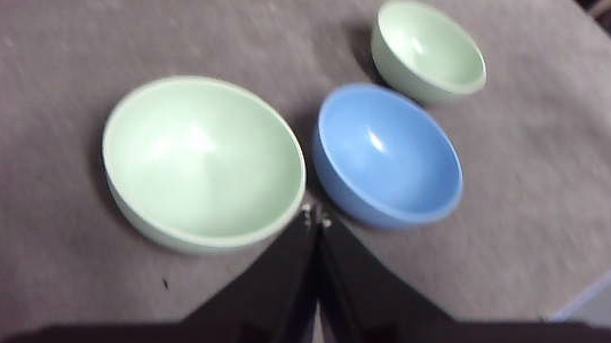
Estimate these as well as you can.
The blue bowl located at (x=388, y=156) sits 36 cm from the gripper's fingertips.
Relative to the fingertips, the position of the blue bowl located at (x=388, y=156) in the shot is higher.
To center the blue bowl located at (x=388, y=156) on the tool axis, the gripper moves 7 cm to the right and 13 cm down.
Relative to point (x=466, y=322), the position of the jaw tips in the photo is higher.
